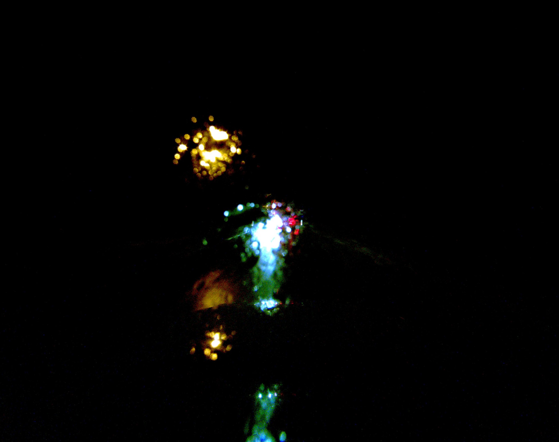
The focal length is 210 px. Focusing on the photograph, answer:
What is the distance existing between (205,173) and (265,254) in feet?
31.4

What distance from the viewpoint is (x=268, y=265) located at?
699cm

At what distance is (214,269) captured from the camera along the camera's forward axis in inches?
260

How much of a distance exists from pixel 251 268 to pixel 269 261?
97cm

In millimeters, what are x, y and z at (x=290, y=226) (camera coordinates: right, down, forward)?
(888, 791, 25417)

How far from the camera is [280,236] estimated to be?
2535 cm

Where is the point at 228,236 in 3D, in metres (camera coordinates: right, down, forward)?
(-4.66, 1.42, 17.91)

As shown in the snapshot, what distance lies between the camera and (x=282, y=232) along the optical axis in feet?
83.1

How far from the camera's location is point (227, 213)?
53.1 metres

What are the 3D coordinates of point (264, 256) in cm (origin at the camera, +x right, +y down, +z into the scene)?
(-79, 152, 878)

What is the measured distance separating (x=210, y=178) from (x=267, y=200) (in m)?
23.4

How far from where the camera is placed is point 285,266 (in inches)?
274

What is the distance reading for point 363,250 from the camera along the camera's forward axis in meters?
9.39

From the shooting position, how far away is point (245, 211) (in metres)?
40.2

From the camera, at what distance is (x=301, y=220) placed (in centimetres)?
4048
